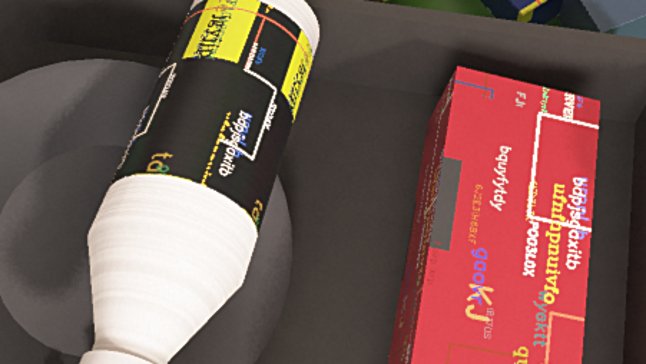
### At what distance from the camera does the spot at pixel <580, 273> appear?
13.7 inches.

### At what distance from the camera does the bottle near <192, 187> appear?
12.3 inches.

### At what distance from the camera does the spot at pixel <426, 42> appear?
16.1 inches.

